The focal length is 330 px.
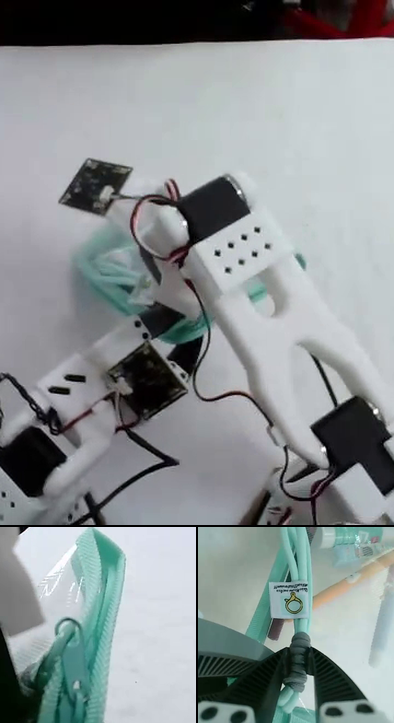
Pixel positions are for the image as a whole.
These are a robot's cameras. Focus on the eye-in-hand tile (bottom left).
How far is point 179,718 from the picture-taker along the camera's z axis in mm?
221

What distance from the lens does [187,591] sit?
0.314 meters

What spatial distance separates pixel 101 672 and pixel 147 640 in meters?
0.186

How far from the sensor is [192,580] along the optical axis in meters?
0.324

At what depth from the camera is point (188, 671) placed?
24.7cm

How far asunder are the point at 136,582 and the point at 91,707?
0.871 feet

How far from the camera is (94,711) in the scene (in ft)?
0.336

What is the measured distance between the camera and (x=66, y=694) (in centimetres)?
10.3

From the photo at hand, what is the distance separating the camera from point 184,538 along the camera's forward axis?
383 mm

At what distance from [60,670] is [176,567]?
27.2cm

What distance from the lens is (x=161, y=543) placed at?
39.2 centimetres

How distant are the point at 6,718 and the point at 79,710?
2.5cm

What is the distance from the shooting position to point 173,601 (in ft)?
1.019

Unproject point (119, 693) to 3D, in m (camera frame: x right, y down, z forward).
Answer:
(0.017, 0.054, 0.253)

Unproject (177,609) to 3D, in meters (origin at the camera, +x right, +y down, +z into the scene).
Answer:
(0.071, -0.013, 0.301)

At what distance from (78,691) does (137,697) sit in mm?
151

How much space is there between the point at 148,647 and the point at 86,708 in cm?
18.4

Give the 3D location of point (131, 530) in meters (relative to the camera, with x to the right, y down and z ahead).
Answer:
(0.043, -0.123, 0.443)
